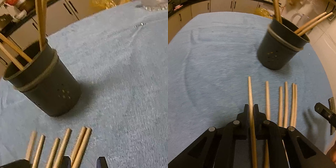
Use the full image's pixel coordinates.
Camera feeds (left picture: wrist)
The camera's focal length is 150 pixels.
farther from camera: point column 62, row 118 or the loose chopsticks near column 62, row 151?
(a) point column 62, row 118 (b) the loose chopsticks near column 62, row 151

a

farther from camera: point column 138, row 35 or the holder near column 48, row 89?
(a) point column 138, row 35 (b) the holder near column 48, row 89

a

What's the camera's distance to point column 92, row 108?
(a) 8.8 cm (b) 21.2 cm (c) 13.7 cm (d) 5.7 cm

b

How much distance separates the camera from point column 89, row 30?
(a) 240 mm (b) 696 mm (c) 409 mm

c

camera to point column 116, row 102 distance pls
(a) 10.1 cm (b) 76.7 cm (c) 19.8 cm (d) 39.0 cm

c

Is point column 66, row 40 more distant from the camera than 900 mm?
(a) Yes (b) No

b

